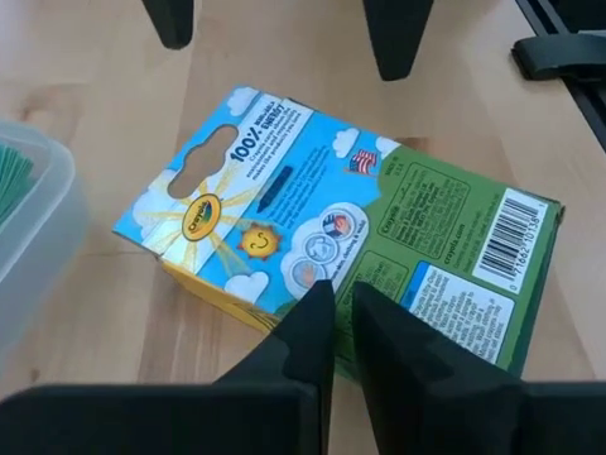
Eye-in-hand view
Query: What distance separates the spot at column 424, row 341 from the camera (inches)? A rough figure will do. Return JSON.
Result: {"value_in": 3}
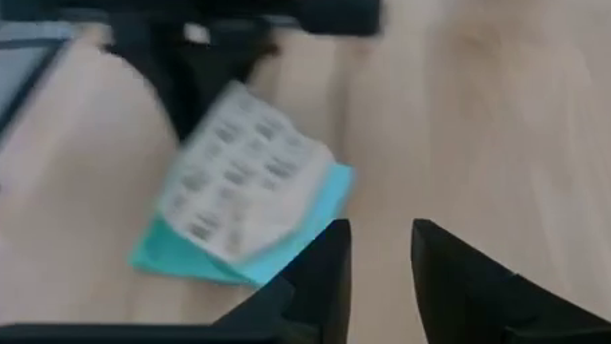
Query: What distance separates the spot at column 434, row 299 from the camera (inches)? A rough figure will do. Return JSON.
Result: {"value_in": 3}
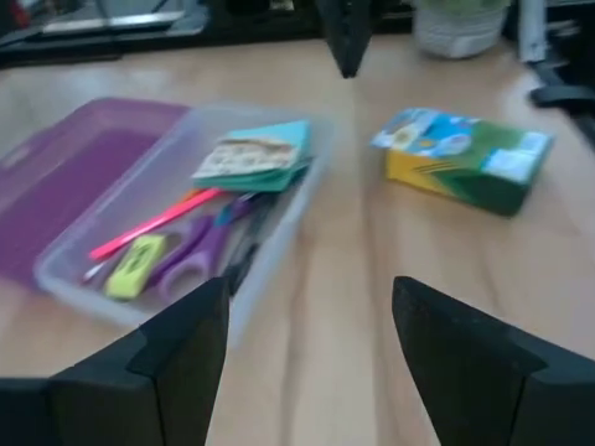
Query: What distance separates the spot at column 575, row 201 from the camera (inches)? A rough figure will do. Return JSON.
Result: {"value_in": 11}
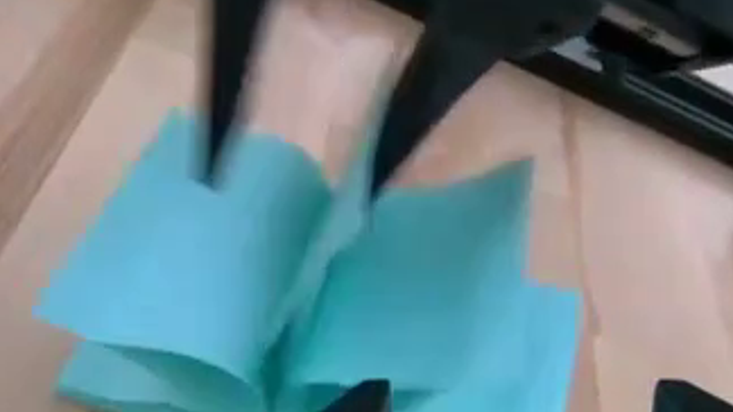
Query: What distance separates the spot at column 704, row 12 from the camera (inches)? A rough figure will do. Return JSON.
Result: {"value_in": 6}
